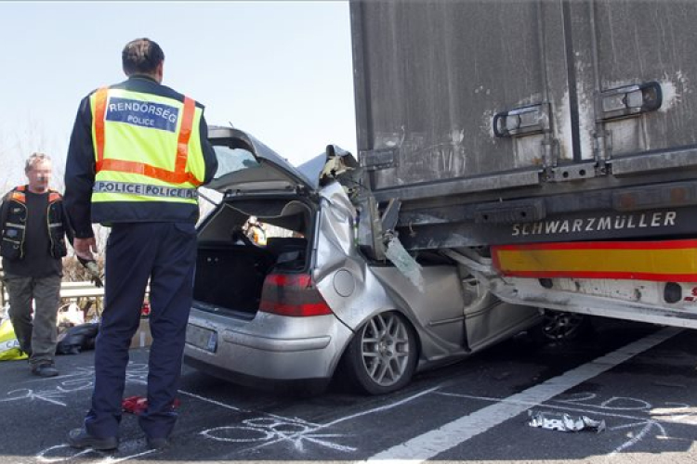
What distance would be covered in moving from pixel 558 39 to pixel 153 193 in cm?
258

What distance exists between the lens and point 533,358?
211 inches

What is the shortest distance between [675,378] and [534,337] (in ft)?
4.52

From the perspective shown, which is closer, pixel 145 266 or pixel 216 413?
pixel 145 266

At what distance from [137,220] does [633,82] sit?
286 centimetres

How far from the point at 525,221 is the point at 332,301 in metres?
1.33

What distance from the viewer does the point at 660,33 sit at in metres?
3.67

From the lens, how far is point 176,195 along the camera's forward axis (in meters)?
3.32

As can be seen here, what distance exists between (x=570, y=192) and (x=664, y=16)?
1.12m

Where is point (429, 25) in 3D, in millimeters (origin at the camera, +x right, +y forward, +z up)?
(577, 4629, 1467)

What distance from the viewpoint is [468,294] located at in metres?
4.99

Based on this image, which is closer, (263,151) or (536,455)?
(536,455)

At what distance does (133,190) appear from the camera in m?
3.19

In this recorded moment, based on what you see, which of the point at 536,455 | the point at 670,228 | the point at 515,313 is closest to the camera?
the point at 536,455

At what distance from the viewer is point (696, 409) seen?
12.6 feet

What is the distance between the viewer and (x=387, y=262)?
4.54 metres

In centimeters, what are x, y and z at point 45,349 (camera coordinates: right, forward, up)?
(-256, 551, -99)

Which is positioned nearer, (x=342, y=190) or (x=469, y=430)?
(x=469, y=430)

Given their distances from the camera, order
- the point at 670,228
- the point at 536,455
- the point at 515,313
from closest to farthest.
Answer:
the point at 536,455 → the point at 670,228 → the point at 515,313

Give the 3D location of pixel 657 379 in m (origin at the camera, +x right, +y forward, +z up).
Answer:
(2.17, 4.59, -1.04)

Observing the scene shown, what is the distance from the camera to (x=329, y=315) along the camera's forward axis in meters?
4.05

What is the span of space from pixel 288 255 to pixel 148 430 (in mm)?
1548

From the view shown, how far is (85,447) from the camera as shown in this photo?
11.0ft
